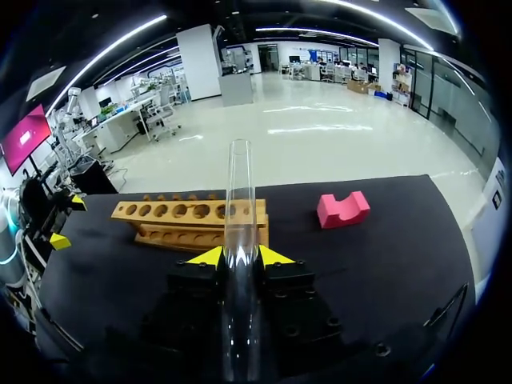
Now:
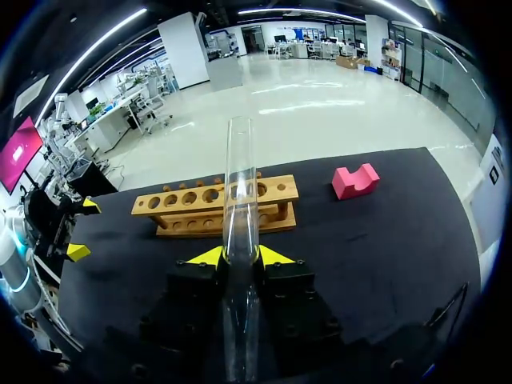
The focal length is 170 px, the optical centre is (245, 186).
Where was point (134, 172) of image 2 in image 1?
[136, 177]
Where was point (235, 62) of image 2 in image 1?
[248, 79]
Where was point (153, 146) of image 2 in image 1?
[158, 154]
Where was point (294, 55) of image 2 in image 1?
[307, 77]
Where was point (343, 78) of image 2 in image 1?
[353, 103]
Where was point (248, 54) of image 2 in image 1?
[262, 72]
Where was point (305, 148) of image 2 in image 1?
[307, 171]
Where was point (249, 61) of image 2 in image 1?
[262, 79]
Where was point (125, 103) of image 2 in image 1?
[136, 107]
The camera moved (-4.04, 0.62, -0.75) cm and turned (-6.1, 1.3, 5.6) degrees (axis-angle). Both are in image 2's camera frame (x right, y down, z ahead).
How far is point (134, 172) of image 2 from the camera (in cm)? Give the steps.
In image 1: (136, 177)
Lens distortion: too large to triangulate
Depth ≈ 183.9 cm
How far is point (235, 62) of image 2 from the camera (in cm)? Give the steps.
In image 1: (248, 79)
Lens distortion: too large to triangulate
Depth ≈ 278.4 cm
